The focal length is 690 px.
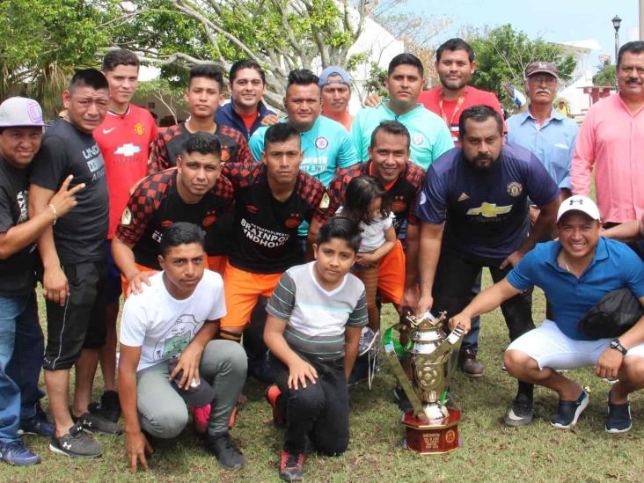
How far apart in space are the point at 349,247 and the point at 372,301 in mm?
1112

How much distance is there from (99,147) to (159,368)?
166 centimetres

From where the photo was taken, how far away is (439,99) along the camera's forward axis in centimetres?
592

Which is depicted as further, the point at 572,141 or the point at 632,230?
the point at 572,141

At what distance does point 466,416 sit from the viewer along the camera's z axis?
475 centimetres

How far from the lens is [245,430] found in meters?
4.61

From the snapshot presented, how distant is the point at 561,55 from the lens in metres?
53.4

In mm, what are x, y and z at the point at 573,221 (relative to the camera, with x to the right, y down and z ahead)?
(1545, -125, 4223)

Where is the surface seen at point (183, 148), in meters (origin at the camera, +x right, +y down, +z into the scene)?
(-0.88, -0.59, 4.34)

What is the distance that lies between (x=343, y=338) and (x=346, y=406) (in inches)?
16.5

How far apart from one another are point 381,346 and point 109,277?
102 inches

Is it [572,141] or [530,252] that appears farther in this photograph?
[572,141]

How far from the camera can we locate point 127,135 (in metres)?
4.95

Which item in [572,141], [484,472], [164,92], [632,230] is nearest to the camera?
[484,472]

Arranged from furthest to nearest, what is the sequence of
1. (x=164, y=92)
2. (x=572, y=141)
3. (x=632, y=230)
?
(x=164, y=92) → (x=572, y=141) → (x=632, y=230)

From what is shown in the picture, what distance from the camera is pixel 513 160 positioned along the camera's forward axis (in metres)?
4.72

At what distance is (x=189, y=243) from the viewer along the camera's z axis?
390 cm

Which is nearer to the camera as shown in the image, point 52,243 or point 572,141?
point 52,243

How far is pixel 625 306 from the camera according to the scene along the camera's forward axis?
4254 mm

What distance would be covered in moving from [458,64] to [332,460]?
11.1 ft

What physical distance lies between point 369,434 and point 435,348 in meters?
0.73

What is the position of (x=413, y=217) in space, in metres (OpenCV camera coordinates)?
(0.66, -0.17, 4.96)

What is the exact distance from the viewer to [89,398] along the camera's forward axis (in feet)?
15.2
